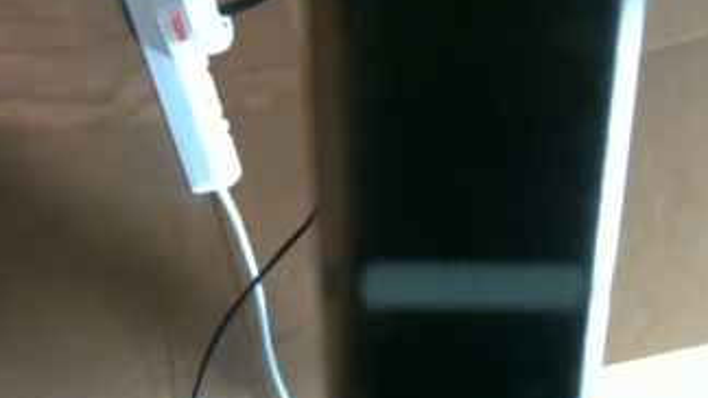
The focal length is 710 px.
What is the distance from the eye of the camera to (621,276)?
923 millimetres

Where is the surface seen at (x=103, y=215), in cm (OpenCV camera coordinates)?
(-15.5, 1.1, 46.8)

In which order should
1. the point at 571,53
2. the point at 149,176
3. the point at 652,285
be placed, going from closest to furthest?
the point at 571,53, the point at 149,176, the point at 652,285

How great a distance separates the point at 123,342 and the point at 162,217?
0.371 ft

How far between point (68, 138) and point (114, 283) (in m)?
0.092

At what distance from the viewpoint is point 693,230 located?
0.885 m

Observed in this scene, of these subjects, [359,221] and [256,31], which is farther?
[256,31]

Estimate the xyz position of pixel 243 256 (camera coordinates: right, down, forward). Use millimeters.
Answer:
(-96, 52, 649)

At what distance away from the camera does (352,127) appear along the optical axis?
4.7 centimetres

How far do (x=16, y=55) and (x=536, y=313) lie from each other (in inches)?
17.46

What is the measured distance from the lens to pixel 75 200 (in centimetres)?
44.7

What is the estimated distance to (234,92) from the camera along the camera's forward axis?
0.732 metres

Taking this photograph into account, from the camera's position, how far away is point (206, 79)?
2.005 feet

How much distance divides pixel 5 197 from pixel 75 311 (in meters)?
0.073

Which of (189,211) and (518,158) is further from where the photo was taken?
(189,211)

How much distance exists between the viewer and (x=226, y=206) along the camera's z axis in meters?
0.629

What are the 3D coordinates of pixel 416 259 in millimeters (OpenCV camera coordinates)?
(4, 4, 49)

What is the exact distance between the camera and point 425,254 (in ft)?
0.159

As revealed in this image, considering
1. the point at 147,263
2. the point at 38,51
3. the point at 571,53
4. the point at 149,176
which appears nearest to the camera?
the point at 571,53

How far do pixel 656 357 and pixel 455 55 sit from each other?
99.7cm

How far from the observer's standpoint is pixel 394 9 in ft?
0.144

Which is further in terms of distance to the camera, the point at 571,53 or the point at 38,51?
the point at 38,51
